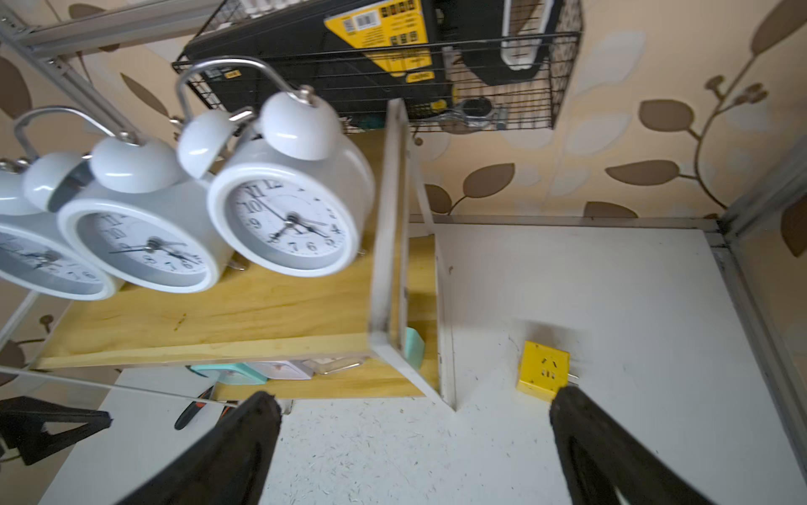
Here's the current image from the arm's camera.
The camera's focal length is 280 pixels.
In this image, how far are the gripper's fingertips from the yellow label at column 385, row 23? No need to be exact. Around 25cm
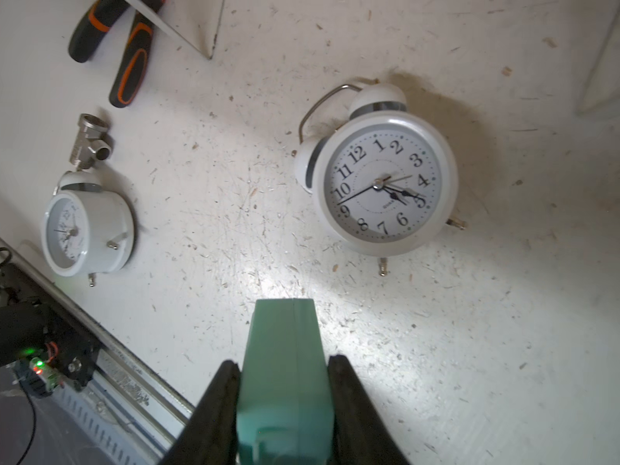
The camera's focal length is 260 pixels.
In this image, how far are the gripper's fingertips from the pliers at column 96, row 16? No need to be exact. Around 34cm
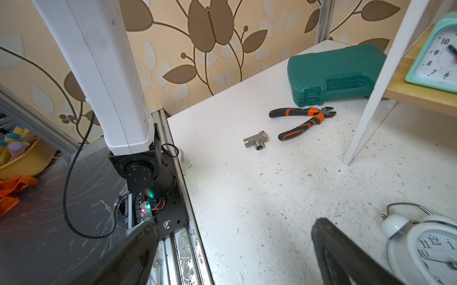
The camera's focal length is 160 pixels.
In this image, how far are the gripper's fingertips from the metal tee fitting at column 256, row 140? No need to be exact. Around 29cm
